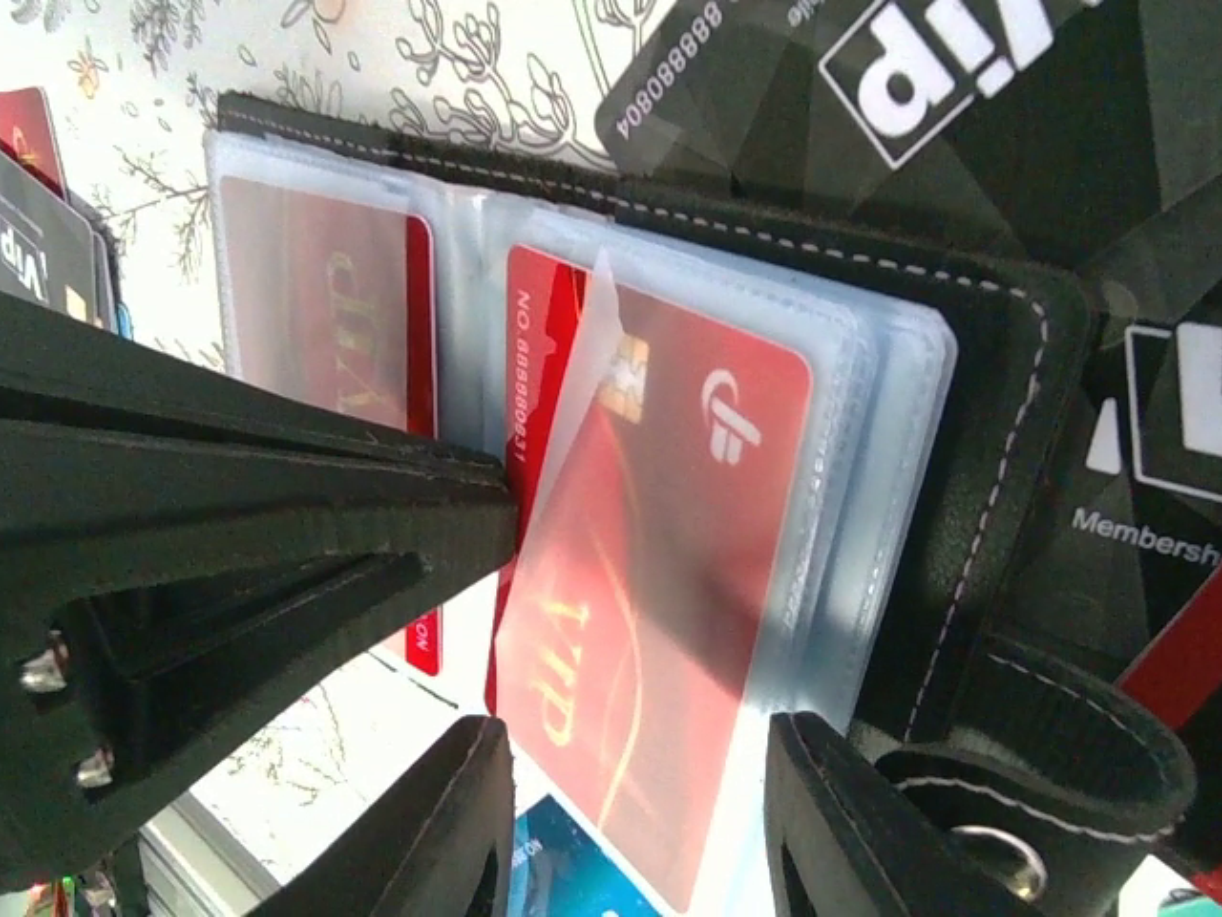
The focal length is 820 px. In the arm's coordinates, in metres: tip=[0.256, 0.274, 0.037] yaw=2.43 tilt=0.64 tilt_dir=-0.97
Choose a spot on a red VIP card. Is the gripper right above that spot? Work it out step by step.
Red VIP card: pixel (644, 574)
Where the gripper would land: (709, 706)
Error right in the picture ≈ -0.012 m
Error up in the picture ≈ 0.015 m
Picture right, in the arm's axes = (cos(yaw), sin(yaw)) = (cos(2.43), sin(2.43)) = (-0.757, 0.653)
Picture up, in the arm's axes = (-sin(yaw), cos(yaw)) = (-0.653, -0.757)
Move = error right × picture right + error up × picture up = -0.012 × (-0.757, 0.653) + 0.015 × (-0.653, -0.757) = (-0.001, -0.019) m
Target = tip + move = (0.256, 0.274) + (-0.001, -0.019) = (0.255, 0.255) m
Length of the move = √((-0.001)² + (-0.019)²) = 0.019 m
Lined up (within 0.02 m)? 0.019 < 0.02, so yes
